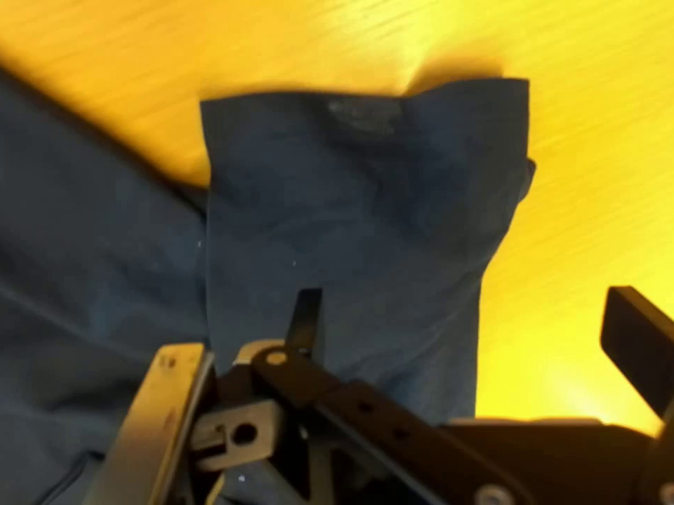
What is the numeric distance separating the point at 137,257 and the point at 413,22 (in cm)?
15.5

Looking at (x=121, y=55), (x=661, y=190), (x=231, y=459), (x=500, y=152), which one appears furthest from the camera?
(x=661, y=190)

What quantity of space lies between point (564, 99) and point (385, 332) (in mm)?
146

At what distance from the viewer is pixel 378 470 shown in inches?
3.16

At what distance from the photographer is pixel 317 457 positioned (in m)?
0.097

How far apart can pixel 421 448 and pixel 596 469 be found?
3.0 cm

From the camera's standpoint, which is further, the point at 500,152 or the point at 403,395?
the point at 403,395

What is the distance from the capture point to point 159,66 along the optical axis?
20.0 centimetres

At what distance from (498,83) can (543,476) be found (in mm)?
175

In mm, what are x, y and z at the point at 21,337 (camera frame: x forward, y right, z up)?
(241, -141, -38)

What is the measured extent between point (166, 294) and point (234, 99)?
9.6 centimetres

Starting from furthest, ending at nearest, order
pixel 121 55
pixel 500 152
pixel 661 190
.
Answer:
1. pixel 661 190
2. pixel 500 152
3. pixel 121 55

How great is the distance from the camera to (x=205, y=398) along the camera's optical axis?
0.105 meters

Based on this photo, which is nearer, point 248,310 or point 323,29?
point 323,29

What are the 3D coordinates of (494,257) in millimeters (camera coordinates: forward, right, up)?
(279, 87, -3)

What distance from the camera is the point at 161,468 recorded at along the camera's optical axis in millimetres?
84

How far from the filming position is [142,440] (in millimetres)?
91

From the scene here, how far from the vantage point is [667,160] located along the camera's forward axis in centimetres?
27.1

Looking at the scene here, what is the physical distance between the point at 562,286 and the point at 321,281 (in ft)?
0.501

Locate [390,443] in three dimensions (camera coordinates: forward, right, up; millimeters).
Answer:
(82, 9, -31)

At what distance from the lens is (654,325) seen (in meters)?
0.128

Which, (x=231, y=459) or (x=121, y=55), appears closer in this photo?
(x=231, y=459)

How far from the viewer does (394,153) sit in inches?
9.00
